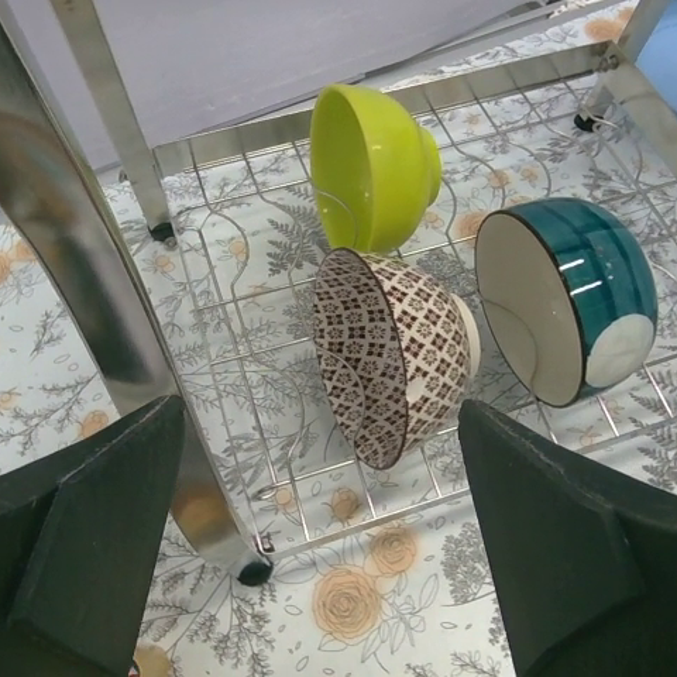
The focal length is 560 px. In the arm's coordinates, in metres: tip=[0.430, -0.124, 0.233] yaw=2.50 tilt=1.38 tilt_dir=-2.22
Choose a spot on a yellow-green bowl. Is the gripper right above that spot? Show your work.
Yellow-green bowl: pixel (375, 161)
Where the gripper would land: (319, 539)
Error right in the picture: about 0.028 m
Error up in the picture: about 0.170 m
Picture right, in the arm's axes = (cos(yaw), sin(yaw)) = (cos(2.50), sin(2.50)) = (-0.801, 0.598)
Picture up, in the arm's axes = (-sin(yaw), cos(yaw)) = (-0.598, -0.801)
Move = error right * picture right + error up * picture up = 0.028 * (-0.801, 0.598) + 0.170 * (-0.598, -0.801) = (-0.124, -0.119) m
Target = tip + move = (0.430, -0.124) + (-0.124, -0.119) = (0.306, -0.243) m
Distance to move = sqrt((-0.124)^2 + (-0.119)^2) = 0.172 m
Lined up (within 0.02 m)? 0.172 >= 0.02, so no
